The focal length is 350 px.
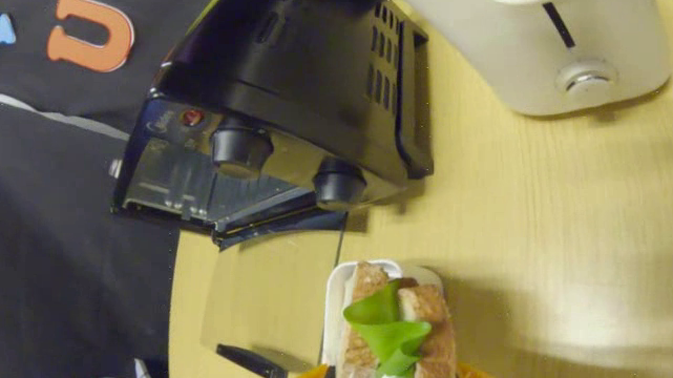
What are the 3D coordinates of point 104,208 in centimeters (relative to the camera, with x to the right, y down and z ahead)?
(-79.5, 3.8, 95.7)

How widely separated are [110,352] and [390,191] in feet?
4.22

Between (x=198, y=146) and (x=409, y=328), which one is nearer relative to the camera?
(x=409, y=328)

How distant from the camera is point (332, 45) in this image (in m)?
0.20

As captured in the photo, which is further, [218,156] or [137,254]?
[137,254]

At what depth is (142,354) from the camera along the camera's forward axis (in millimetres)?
963

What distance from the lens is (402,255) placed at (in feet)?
0.79

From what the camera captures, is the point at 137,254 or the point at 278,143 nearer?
the point at 278,143

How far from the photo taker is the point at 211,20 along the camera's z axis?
150mm

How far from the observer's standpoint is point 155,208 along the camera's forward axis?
37.6 centimetres

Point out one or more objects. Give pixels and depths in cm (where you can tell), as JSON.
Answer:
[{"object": "sandwich", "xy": [396, 376], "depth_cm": 9.5}, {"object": "table", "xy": [643, 197]}, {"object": "white tray", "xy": [334, 313]}, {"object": "oven", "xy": [286, 92], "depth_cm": 16.7}]

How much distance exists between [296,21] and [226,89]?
0.08 m

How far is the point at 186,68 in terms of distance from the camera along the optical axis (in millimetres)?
136

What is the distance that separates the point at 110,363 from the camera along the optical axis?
880 mm

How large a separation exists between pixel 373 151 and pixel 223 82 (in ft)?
0.32

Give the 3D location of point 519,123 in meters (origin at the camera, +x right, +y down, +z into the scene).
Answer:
(0.120, -0.055, 0.200)

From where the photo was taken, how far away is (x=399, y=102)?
0.770ft

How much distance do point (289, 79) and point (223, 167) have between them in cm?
6.2
